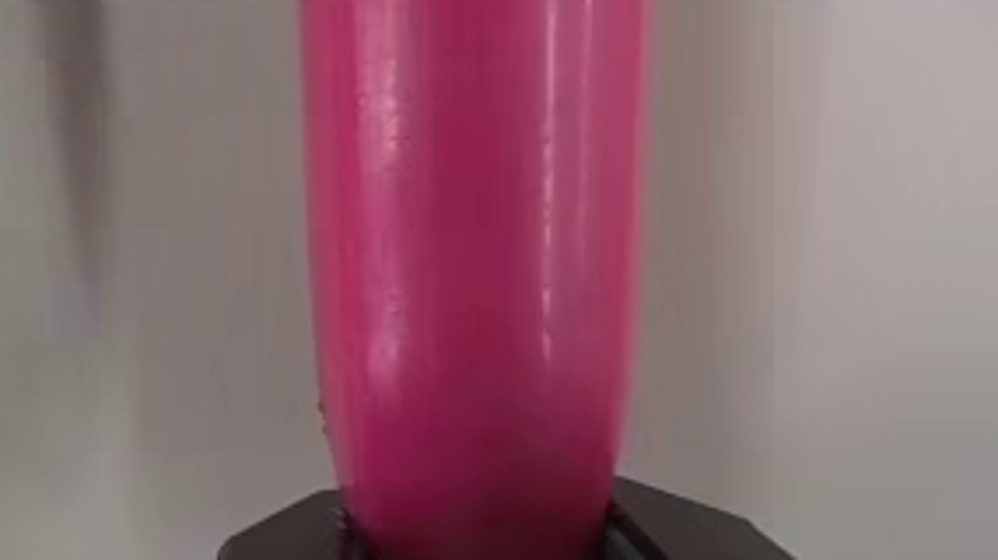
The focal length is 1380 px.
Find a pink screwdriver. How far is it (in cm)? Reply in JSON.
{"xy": [474, 85], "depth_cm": 8.0}
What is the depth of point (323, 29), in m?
0.083
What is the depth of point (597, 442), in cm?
8.9
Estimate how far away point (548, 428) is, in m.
0.087
